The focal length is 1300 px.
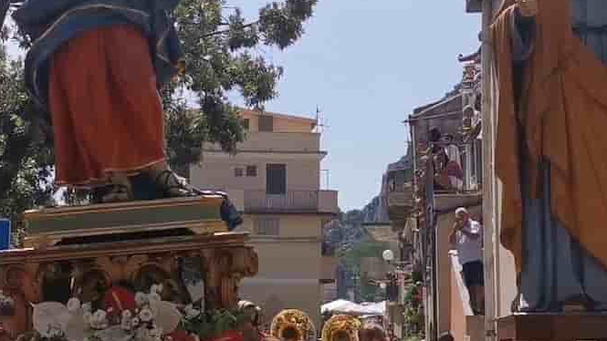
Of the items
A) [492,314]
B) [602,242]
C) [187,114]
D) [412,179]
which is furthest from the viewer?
[412,179]

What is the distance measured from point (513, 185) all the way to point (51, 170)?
1129 cm

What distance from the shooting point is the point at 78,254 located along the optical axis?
6326 mm

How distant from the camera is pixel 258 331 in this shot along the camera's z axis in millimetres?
6276

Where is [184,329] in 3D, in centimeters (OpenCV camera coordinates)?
(-55, 74, 604)

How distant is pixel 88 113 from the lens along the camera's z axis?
6.64m

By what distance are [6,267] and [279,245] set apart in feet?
147

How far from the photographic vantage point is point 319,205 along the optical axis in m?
51.6

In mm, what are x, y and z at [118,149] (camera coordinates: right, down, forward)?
(-949, -110, 6645)

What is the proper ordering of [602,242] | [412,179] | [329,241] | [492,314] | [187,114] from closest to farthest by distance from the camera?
[602,242], [492,314], [187,114], [412,179], [329,241]

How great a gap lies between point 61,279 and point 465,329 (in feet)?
45.7

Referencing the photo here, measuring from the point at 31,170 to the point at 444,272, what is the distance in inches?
414

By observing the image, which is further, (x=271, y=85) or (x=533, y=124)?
(x=271, y=85)

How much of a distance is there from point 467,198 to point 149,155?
18195 millimetres

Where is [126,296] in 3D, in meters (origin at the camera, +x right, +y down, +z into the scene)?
(-0.83, 0.59, 6.08)

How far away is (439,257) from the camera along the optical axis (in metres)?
25.0

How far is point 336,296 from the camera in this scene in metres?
79.8

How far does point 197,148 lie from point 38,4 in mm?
11571

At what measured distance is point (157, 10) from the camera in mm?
6821

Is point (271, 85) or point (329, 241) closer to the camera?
point (271, 85)

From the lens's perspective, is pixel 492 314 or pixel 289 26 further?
pixel 289 26

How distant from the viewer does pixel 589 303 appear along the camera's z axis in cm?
595

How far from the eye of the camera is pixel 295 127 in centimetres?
5581
